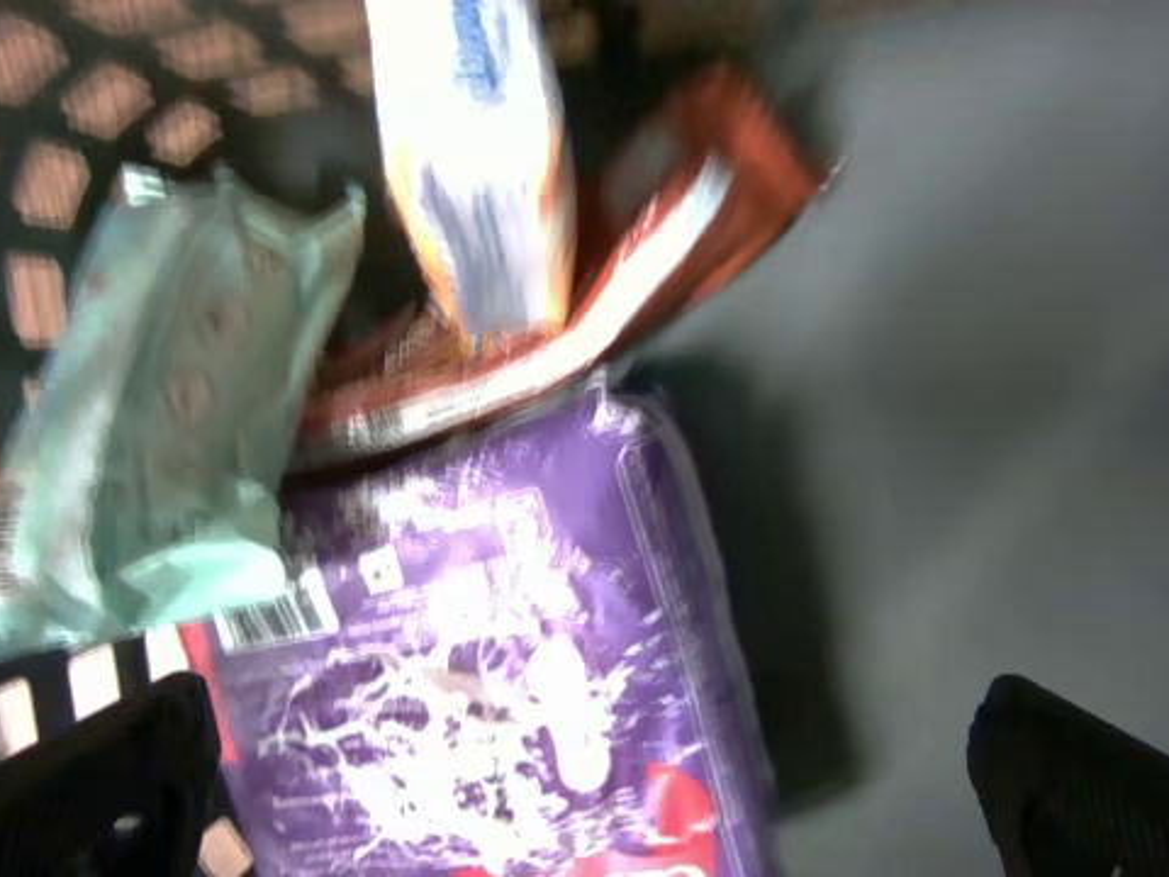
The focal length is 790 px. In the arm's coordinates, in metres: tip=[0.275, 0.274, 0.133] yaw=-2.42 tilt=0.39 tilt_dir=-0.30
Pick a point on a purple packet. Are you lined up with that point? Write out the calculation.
Purple packet: pixel (483, 697)
Where the gripper would land: (654, 572)
Gap right in the image ≈ -0.034 m
Gap up in the image ≈ -0.028 m
Image right, in the arm's axes = (cos(yaw), sin(yaw)) = (cos(-2.42), sin(-2.42)) = (-0.751, -0.661)
Image up, in the arm's axes = (-sin(yaw), cos(yaw)) = (0.661, -0.751)
Move = gap right × image right + gap up × image up = -0.034 × (-0.751, -0.661) + (-0.028) × (0.661, -0.751) = (0.007, 0.044) m
New position = tip + move = (0.275, 0.274) + (0.007, 0.044) = (0.282, 0.318) m
Distance to move = √(0.007² + 0.044²) = 0.045 m
Lined up (within 0.02 m)? 0.045 ≥ 0.02, so no
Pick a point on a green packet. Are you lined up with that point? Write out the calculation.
Green packet: pixel (115, 546)
Where the gripper would land: (654, 572)
Gap right in the image ≈ -0.100 m
Gap up in the image ≈ 0.006 m
Image right, in the arm's axes = (cos(yaw), sin(yaw)) = (cos(-2.42), sin(-2.42)) = (-0.751, -0.661)
Image up, in the arm's axes = (-sin(yaw), cos(yaw)) = (0.661, -0.751)
Move = gap right × image right + gap up × image up = -0.100 × (-0.751, -0.661) + 0.006 × (0.661, -0.751) = (0.079, 0.062) m
New position = tip + move = (0.275, 0.274) + (0.079, 0.062) = (0.354, 0.336) m
Distance to move = √(0.079² + 0.062²) = 0.100 m
Lined up (within 0.02 m)? 0.100 ≥ 0.02, so no
